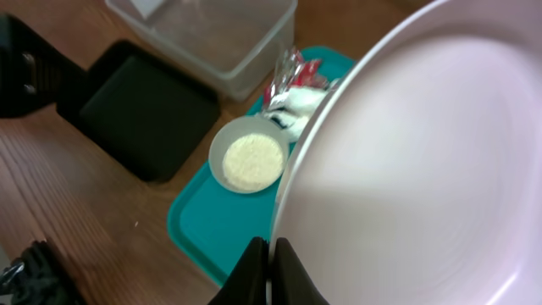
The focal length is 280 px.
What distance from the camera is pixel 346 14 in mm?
529

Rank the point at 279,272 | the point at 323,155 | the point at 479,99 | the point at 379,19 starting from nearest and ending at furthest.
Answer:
the point at 279,272
the point at 323,155
the point at 479,99
the point at 379,19

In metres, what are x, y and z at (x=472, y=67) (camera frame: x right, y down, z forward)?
(0.097, -0.040, 0.129)

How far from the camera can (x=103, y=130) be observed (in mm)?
512

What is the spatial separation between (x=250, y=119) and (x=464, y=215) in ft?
1.061

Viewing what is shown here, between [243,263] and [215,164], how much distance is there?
357 mm

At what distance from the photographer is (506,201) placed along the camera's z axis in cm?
15.6

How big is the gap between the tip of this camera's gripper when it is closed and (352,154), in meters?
0.056

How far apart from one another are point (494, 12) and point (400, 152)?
0.224ft

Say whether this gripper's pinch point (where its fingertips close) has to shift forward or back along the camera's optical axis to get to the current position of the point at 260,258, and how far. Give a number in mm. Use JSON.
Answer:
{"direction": "back", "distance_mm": 20}

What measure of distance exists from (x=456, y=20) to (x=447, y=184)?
0.078 m

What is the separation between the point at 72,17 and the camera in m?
0.632

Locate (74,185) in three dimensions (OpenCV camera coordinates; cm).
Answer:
(-34.4, 6.1, 48.5)

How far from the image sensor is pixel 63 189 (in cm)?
48.6

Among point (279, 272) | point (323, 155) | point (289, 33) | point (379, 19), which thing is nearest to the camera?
point (279, 272)

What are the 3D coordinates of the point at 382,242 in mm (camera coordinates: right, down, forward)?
(55, 44, 133)

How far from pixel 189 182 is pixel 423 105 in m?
0.376

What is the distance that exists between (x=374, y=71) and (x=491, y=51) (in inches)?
2.63

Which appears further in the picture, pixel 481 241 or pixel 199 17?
pixel 199 17

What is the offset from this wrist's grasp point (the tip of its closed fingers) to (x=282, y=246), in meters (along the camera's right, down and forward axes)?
(0.004, -0.006, -0.012)

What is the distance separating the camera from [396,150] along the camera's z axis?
0.414 feet

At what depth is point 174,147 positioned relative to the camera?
479 millimetres

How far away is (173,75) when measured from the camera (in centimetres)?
52.3

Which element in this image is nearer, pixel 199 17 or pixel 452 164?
pixel 452 164

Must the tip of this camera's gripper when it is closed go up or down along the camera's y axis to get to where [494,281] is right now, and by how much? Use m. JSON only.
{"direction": "down", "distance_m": 0.041}

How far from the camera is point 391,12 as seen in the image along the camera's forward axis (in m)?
0.518

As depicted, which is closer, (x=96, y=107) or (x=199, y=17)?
(x=96, y=107)
